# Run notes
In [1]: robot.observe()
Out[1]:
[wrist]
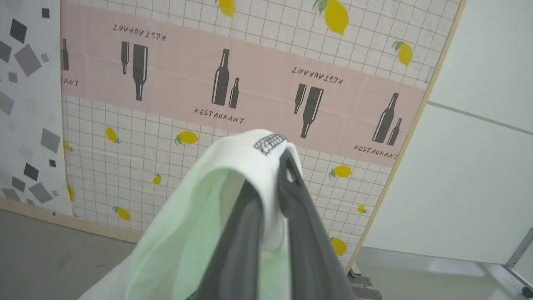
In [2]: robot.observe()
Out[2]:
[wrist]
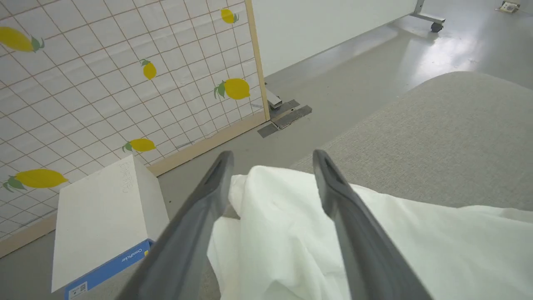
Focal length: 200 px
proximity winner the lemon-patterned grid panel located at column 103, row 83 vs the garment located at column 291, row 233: The garment.
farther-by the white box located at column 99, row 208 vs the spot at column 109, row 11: 11.0 cm.
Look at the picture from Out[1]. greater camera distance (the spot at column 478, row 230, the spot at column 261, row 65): The spot at column 478, row 230.
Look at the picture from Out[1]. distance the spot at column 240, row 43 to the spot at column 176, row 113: 32.4 cm.
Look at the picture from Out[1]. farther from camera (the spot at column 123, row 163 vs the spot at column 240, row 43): The spot at column 123, row 163.
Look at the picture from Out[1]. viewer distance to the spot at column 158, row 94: 70.1 cm.
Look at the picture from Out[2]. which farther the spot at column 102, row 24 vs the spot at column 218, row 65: The spot at column 218, row 65.
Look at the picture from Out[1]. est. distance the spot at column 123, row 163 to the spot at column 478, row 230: 185.5 cm.
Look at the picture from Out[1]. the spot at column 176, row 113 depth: 72.2 cm.
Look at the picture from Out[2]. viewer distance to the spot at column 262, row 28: 79.6 cm.
